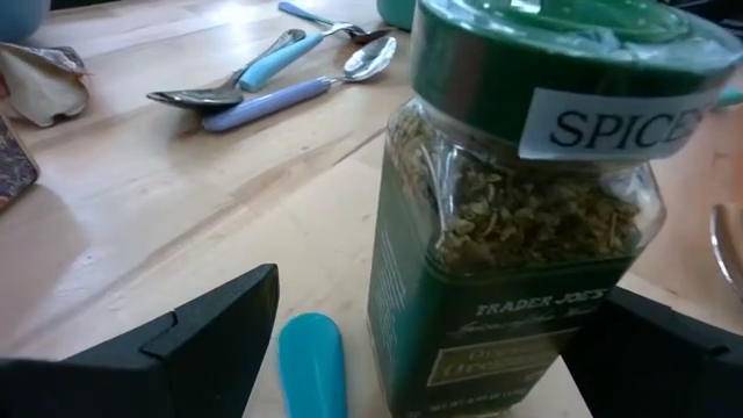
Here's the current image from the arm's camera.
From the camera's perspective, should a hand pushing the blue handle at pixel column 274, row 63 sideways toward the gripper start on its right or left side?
left
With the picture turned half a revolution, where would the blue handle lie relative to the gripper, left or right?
right
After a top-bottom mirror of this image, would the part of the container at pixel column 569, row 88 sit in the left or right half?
right
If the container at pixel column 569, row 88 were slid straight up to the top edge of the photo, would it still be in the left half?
no
